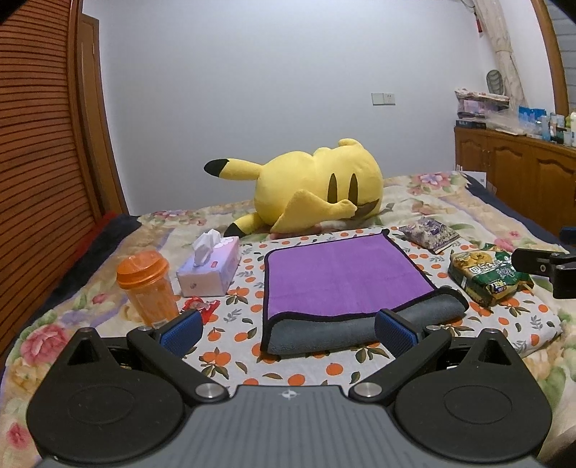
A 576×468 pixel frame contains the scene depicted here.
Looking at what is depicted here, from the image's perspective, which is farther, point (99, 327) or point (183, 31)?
point (183, 31)

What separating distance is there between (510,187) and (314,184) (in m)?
1.37

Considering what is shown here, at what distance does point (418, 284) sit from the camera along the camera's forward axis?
437mm

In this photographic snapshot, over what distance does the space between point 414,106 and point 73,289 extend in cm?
213.3

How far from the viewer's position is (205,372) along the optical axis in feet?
1.05

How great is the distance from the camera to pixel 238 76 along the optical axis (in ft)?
4.85

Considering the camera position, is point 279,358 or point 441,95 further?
point 441,95

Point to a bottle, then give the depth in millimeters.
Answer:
(148, 288), 325 millimeters

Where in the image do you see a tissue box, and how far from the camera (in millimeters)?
(211,270), 470 millimeters

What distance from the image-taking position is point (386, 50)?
1.41m

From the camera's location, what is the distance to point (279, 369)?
1.048 ft

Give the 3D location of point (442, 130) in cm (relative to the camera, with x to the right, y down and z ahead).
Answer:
(114.8, -90.2, 165.5)

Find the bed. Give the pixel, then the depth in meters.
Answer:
[504,209], 0.738 meters

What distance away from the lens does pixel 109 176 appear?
155.9cm

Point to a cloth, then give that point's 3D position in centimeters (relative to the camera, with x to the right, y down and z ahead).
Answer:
(252, 346), at (-5.5, 13.8, 36.4)

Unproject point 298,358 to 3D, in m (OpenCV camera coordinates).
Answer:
(0.010, 0.143, 0.334)

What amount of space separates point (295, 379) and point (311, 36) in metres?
1.92

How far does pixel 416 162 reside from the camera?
1771 millimetres

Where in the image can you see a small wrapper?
[202,308]

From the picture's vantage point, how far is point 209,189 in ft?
5.92

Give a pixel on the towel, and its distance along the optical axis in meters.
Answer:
(338, 277), 0.495 meters

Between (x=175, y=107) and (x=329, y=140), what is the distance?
3.580 ft

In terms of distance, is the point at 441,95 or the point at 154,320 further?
the point at 441,95
